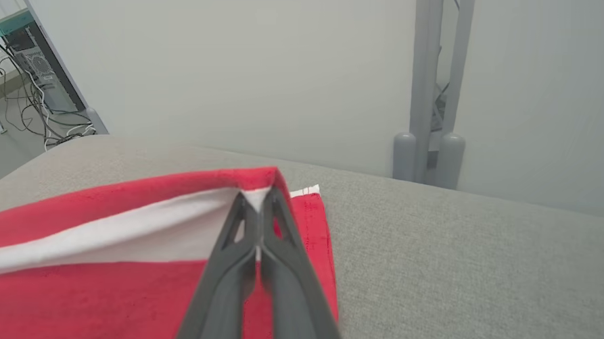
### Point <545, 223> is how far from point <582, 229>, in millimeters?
23 millimeters

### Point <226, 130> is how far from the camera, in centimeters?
79 centimeters

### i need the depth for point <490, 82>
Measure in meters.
0.53 meters

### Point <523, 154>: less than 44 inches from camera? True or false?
true

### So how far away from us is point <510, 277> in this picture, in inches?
10 inches

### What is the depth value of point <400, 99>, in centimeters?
59 centimeters

